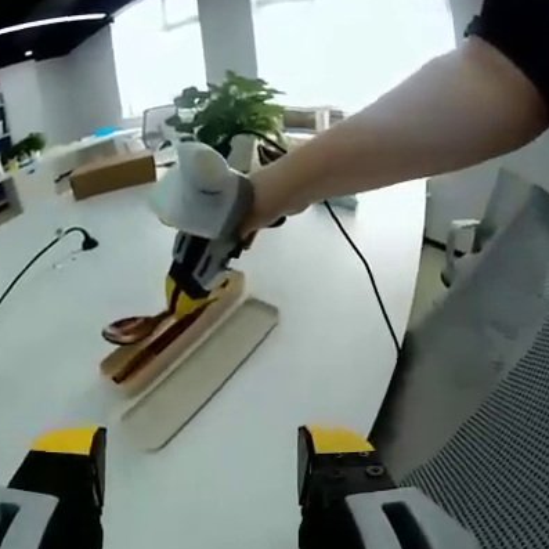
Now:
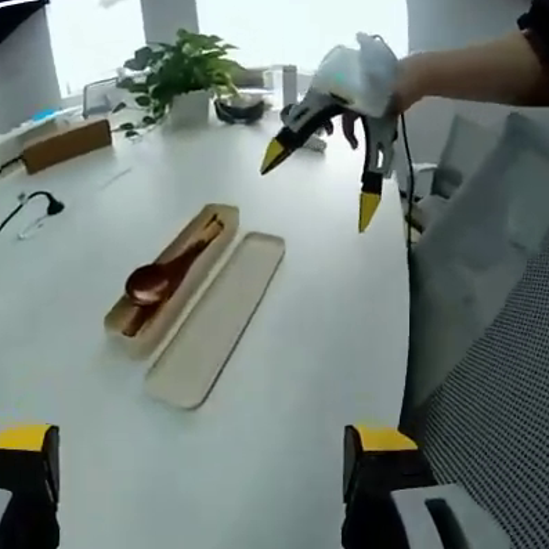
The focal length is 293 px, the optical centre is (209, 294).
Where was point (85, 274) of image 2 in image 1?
[100, 316]
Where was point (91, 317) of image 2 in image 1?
[96, 357]
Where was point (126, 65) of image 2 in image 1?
[175, 102]
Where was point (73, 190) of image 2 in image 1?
[111, 225]
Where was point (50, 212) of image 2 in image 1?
[84, 247]
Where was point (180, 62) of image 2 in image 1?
[226, 104]
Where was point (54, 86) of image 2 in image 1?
[117, 105]
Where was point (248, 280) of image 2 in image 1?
[235, 346]
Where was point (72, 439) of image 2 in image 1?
hidden
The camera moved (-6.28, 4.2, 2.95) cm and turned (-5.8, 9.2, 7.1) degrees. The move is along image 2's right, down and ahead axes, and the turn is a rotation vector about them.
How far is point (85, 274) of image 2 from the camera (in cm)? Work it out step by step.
Same point in image 1: (100, 316)
Lens distortion: too large to triangulate
Depth ≈ 35.6 cm
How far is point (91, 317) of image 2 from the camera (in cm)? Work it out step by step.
Same point in image 1: (96, 357)
Lens distortion: too large to triangulate
Depth ≈ 30.2 cm
